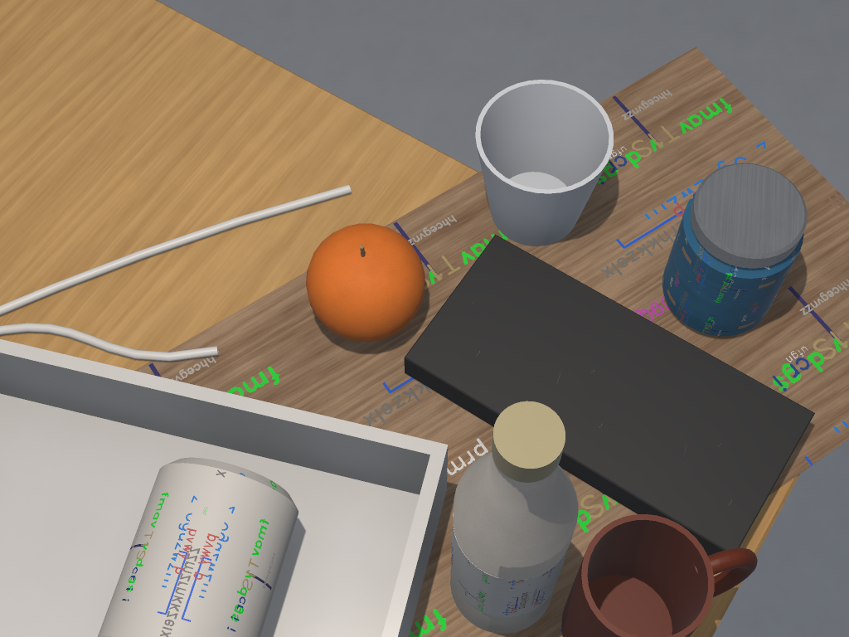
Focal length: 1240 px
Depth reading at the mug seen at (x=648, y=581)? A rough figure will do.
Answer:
About 71cm
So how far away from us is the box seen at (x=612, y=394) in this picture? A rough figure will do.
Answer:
About 75cm
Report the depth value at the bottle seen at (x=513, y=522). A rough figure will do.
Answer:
About 56cm
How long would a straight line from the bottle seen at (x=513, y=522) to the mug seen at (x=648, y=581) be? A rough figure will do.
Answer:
About 18cm
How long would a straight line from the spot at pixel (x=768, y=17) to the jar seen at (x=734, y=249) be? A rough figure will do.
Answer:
About 146cm
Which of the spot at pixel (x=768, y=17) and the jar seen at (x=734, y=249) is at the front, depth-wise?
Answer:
The jar seen at (x=734, y=249)
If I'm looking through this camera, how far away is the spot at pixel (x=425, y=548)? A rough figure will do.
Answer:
About 68cm
